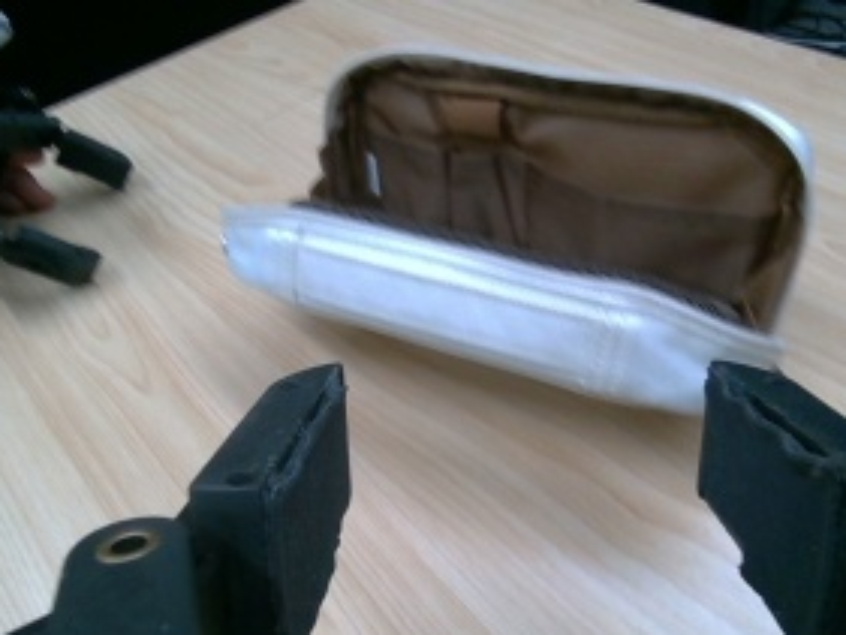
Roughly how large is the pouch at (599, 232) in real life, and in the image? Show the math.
True span ≈ 21.3 cm
Endpoints: (325, 173), (792, 274)
Span in the image = √((792 − 325)² + (274 − 173)²) = 478 px
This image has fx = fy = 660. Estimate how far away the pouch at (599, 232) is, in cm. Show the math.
Distance = focal length × true span ÷ span in the image = 660 × 21.3 ÷ 478 = 29.4 cm
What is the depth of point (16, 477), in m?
0.279
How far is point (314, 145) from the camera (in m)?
0.427
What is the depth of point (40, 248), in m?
0.327
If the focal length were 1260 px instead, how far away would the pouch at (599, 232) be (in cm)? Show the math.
Distance = focal length × true span ÷ span in the image = 1260 × 21.3 ÷ 478 = 56.1 cm
